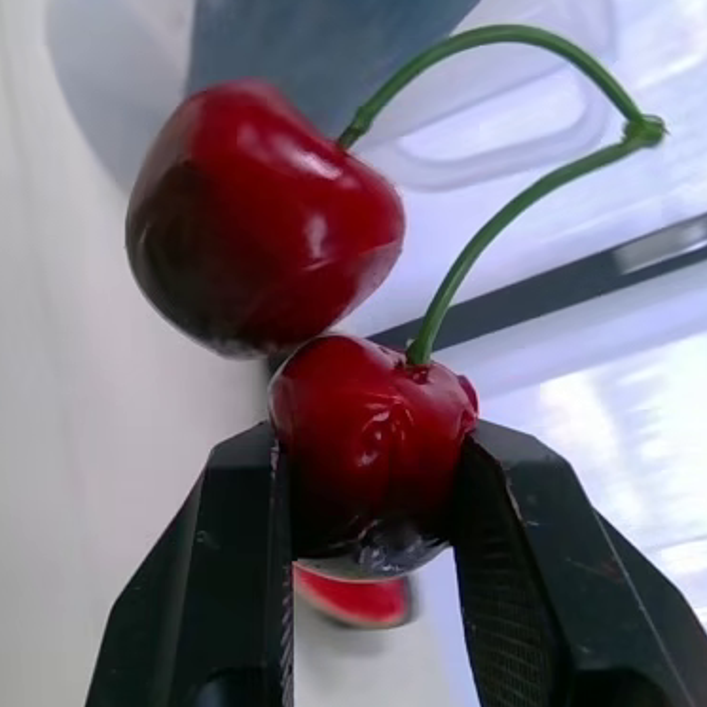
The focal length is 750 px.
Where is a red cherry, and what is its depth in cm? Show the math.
Pixel: (262, 232)
Opposite edges: (152, 149), (351, 309)
Apparent span = √((351 − 152)² + (309 − 149)²) = 255 px
Physical span ≈ 3.0 cm
Distance from the camera = focal length × physical span / apparent span = 750 × 3.0 / 255 = 8.8 cm
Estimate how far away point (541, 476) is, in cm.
7.7
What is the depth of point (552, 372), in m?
0.731
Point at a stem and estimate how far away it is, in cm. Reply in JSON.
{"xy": [421, 351], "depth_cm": 10.0}
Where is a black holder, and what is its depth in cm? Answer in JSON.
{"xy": [203, 620], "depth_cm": 6.1}
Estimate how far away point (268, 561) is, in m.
0.067
